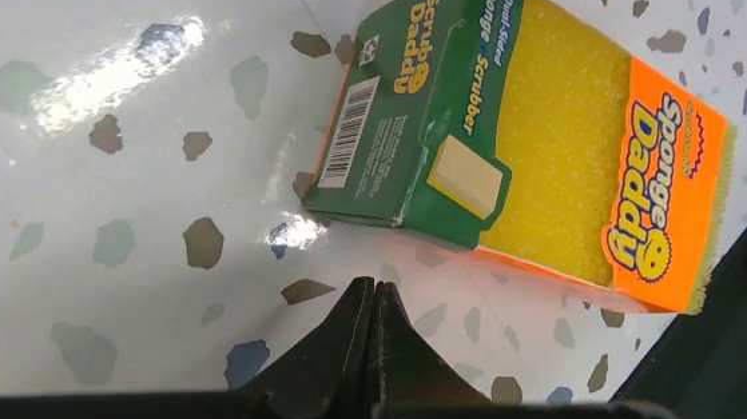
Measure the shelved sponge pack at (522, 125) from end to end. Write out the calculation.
Physical size: about 13.3 cm
Opposite edges: (351, 69), (724, 191)
Apparent size = sqrt((724 - 351)^2 + (191 - 69)^2) = 392 px
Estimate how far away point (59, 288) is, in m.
0.14
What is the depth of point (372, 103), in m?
0.15
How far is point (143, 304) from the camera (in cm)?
15.5
